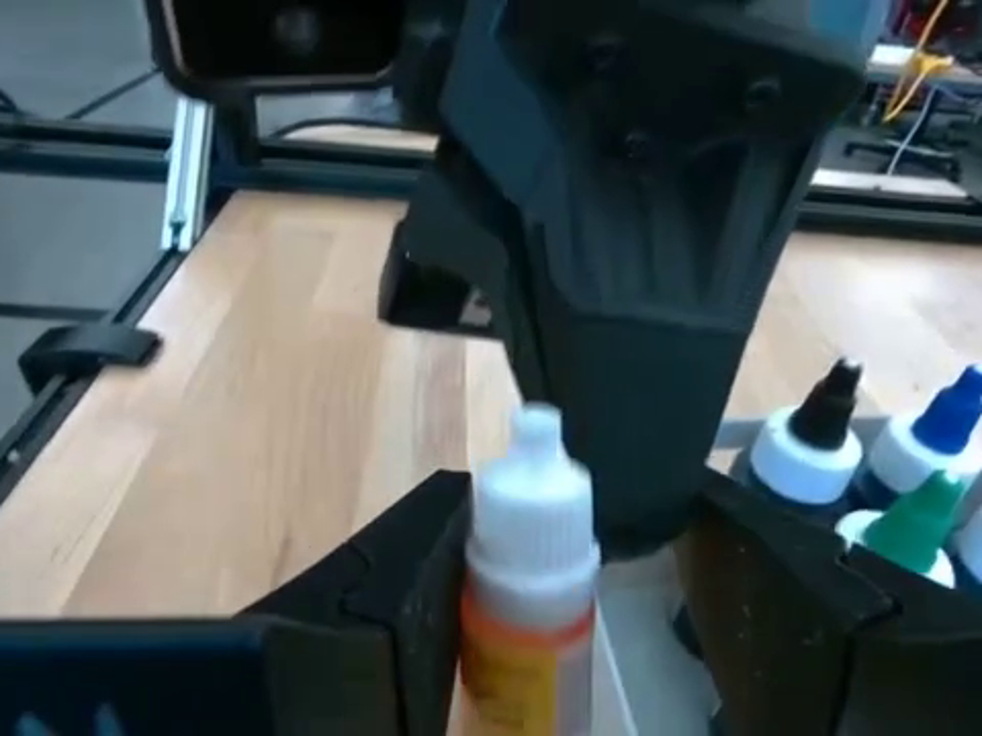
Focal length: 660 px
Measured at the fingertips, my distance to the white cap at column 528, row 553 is 1.2 inches.
